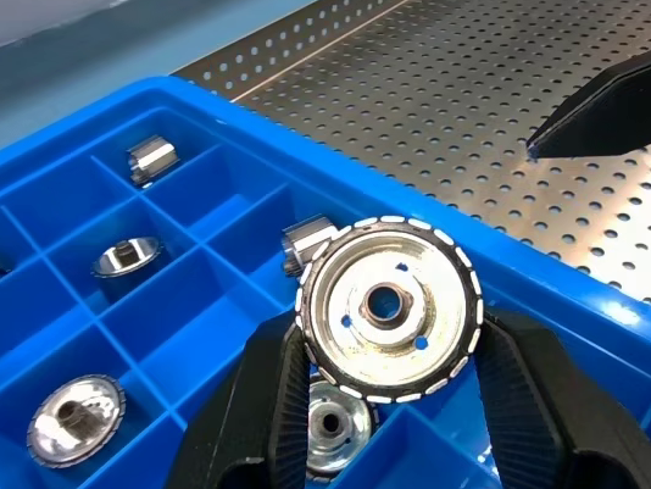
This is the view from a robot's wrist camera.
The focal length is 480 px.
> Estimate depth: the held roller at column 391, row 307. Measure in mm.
95 millimeters
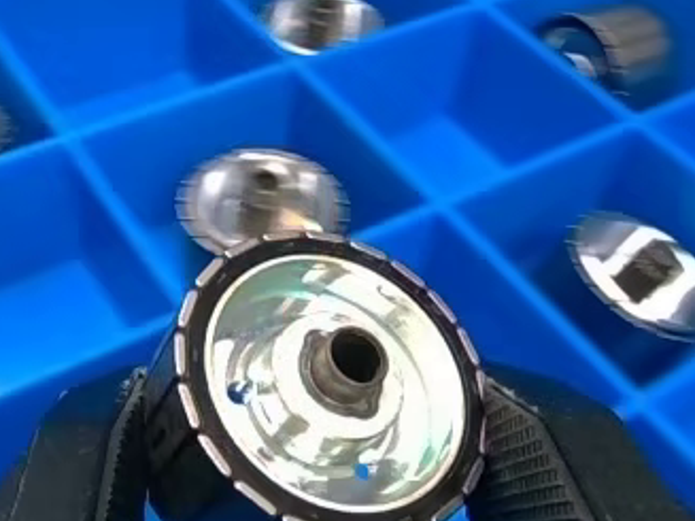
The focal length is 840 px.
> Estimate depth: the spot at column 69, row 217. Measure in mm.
167 millimeters
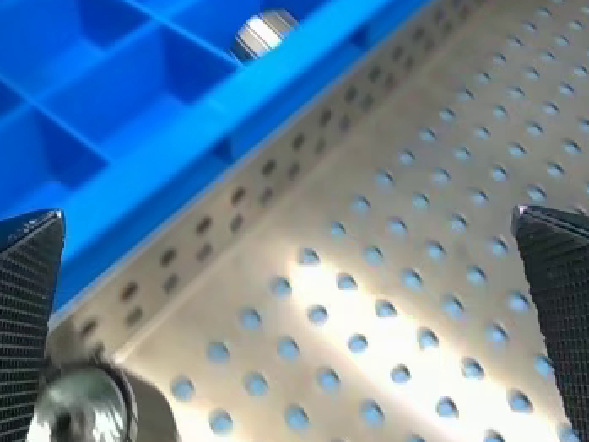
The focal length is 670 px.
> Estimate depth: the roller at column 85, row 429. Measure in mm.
166 millimeters
